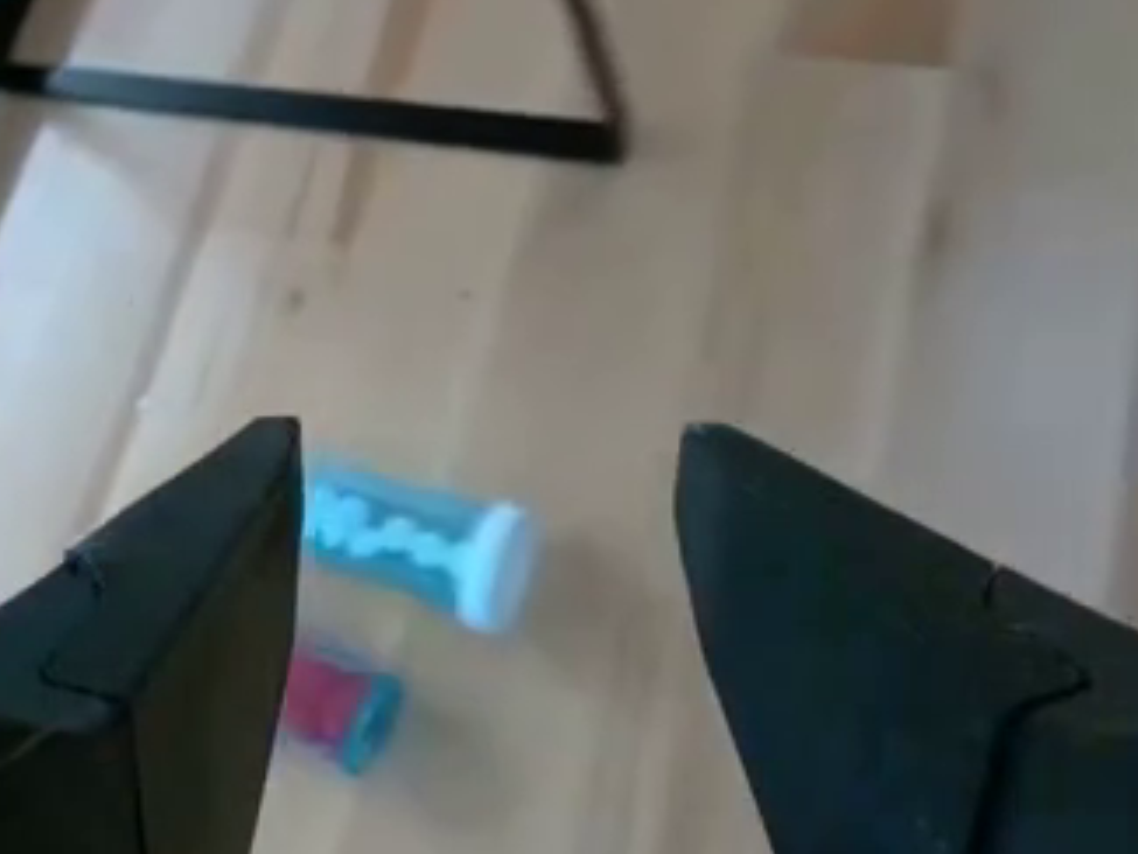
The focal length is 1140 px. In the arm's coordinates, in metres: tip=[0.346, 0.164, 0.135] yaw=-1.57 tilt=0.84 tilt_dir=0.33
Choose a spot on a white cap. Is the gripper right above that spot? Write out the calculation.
White cap: at (495, 561)
Where the gripper would land: (697, 648)
Gap right in the picture ≈ -0.034 m
Gap up in the picture ≈ 0.016 m
Picture right, in the arm's axes = (cos(yaw), sin(yaw)) = (cos(-1.57), sin(-1.57)) = (0.001, -1.000)
Picture up, in the arm's axes = (-sin(yaw), cos(yaw)) = (1.000, 0.001)
Move = gap right × picture right + gap up × picture up = -0.034 × (0.001, -1.000) + 0.016 × (1.000, 0.001) = (0.016, 0.034) m
Goal = tip + move = (0.346, 0.164) + (0.016, 0.034) = (0.362, 0.198) m
Distance to move = √(0.016² + 0.034²) = 0.038 m
Lined up (within 0.02 m)? 0.038 ≥ 0.02, so no
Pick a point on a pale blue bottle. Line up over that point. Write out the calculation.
Pale blue bottle: at (425, 544)
Where the gripper would land: (697, 648)
Gap right in the picture ≈ -0.050 m
Gap up in the picture ≈ 0.021 m
Picture right, in the arm's axes = (cos(yaw), sin(yaw)) = (cos(-1.57), sin(-1.57)) = (0.001, -1.000)
Picture up, in the arm's axes = (-sin(yaw), cos(yaw)) = (1.000, 0.001)
Move = gap right × picture right + gap up × picture up = -0.050 × (0.001, -1.000) + 0.021 × (1.000, 0.001) = (0.021, 0.050) m
Goal = tip + move = (0.346, 0.164) + (0.021, 0.050) = (0.367, 0.214) m
Distance to move = √(0.021² + 0.050²) = 0.054 m
Already lined up (within 0.02 m)? 0.054 ≥ 0.02, so no
